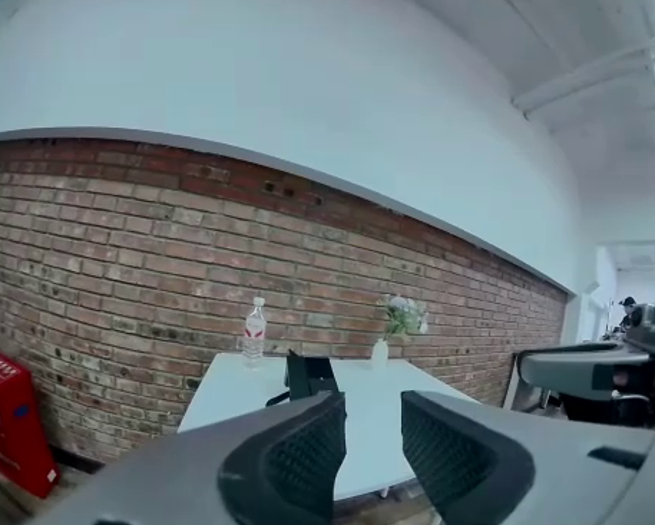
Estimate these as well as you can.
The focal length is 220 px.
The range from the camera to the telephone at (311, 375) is 50.8 cm.
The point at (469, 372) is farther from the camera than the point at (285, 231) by 23.1 cm.
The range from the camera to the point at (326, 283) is 87.3 cm.
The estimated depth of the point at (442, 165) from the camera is 90.7 cm.
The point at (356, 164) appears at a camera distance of 78.3 cm.
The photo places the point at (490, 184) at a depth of 101.6 cm.
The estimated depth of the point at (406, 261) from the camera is 98.4 cm.
